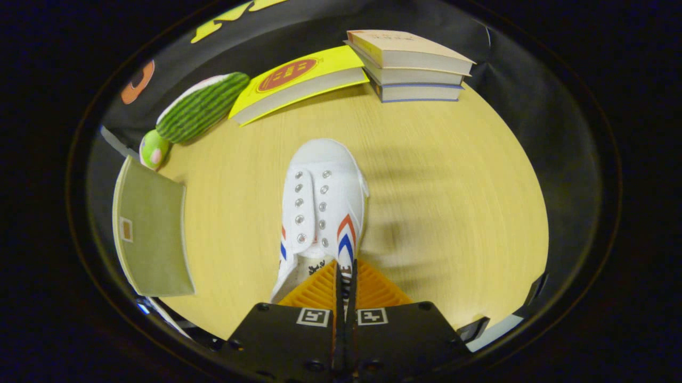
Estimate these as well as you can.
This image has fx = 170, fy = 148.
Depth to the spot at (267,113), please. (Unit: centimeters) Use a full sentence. The spot at (267,113) sits 27.6 cm from the camera.
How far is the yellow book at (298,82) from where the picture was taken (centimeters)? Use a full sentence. The estimated depth of the yellow book at (298,82) from the camera is 22.1 cm.
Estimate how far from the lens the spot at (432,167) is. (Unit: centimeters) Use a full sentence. The camera is separated from the spot at (432,167) by 21.5 cm.
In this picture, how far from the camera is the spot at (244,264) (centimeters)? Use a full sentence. The distance from the camera to the spot at (244,264) is 19.8 cm.
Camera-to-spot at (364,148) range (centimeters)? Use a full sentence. The spot at (364,148) is at a depth of 23.7 cm.
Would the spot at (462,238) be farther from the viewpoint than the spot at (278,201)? Nope.
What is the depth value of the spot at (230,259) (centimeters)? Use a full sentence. Measured from the camera, the spot at (230,259) is 20.2 cm away.
